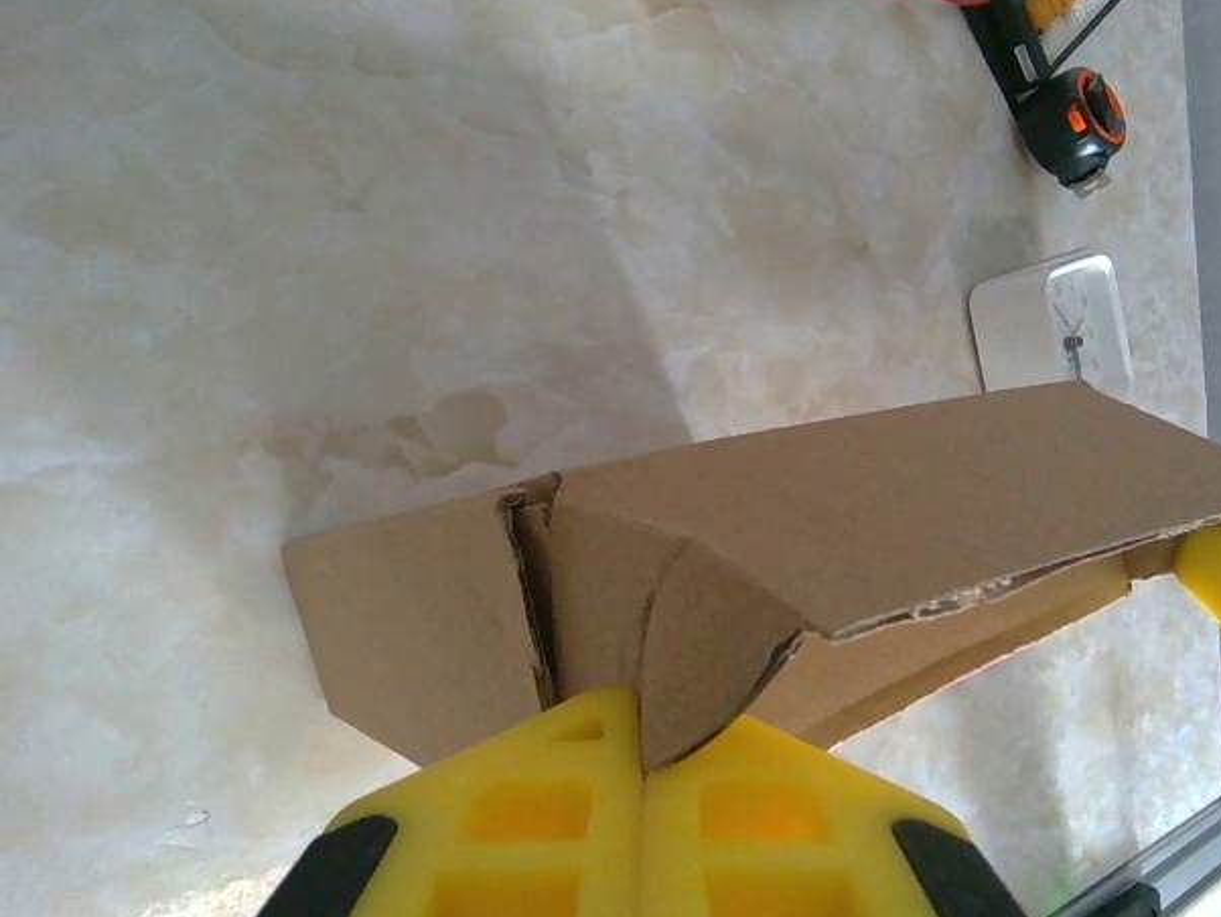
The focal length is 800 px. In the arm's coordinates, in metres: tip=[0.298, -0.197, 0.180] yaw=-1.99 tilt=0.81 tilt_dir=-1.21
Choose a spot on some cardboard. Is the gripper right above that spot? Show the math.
Cardboard: pixel (516, 607)
Going straight down, the gripper lands at: (454, 662)
Error right in the picture ≈ -0.001 m
Error up in the picture ≈ 0.012 m
Picture right, in the arm's axes = (cos(yaw), sin(yaw)) = (cos(-1.99), sin(-1.99)) = (-0.407, -0.913)
Picture up, in the arm's axes = (-sin(yaw), cos(yaw)) = (0.913, -0.407)
Move = error right × picture right + error up × picture up = -0.001 × (-0.407, -0.913) + 0.012 × (0.913, -0.407) = (0.011, -0.004) m
Target = tip + move = (0.298, -0.197) + (0.011, -0.004) = (0.309, -0.201) m
Distance to move = √(0.011² + (-0.004)²) = 0.012 m
Lined up (within 0.02 m)? 0.012 < 0.02, so yes
